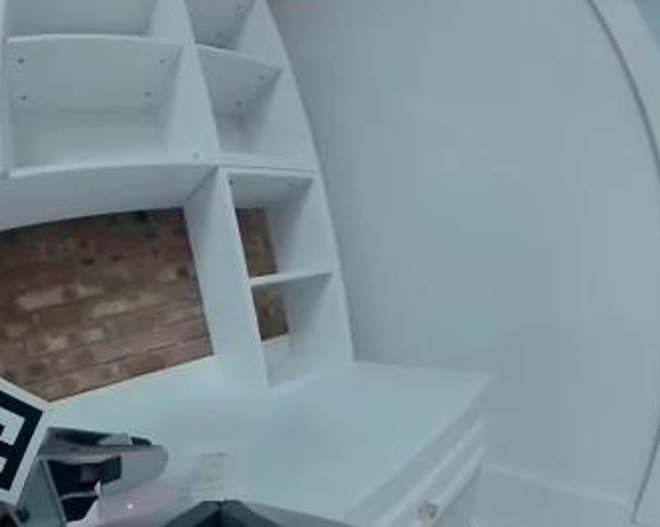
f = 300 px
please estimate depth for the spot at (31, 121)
20.6 in
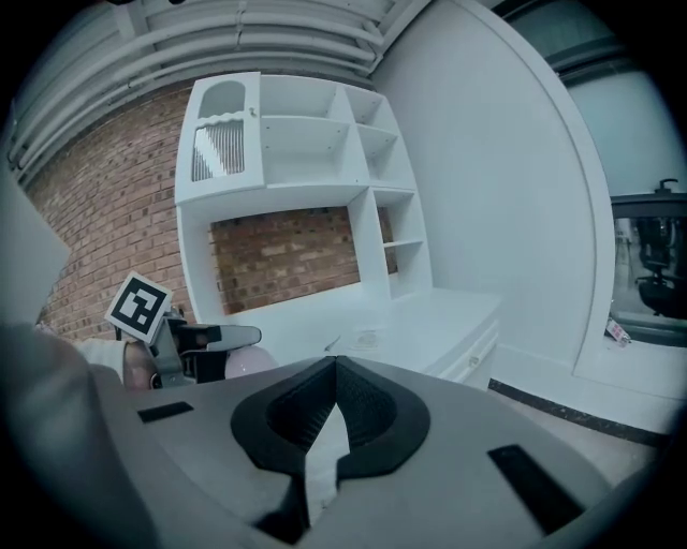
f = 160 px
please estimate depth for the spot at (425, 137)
30.0 in
